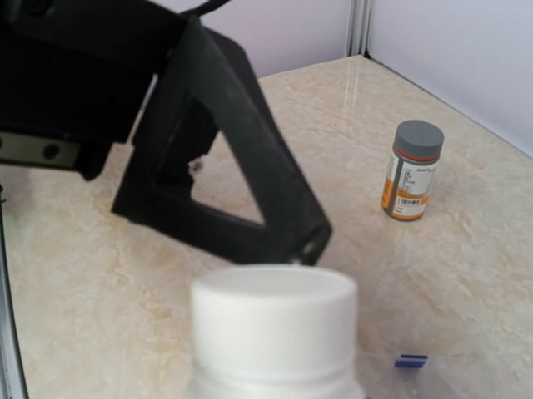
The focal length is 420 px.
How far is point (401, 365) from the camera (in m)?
0.346
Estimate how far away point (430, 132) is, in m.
0.430
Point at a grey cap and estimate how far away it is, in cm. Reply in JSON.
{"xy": [419, 139], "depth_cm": 42.2}
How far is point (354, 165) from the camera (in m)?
0.565
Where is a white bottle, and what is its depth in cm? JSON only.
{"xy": [275, 324], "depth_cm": 5.9}
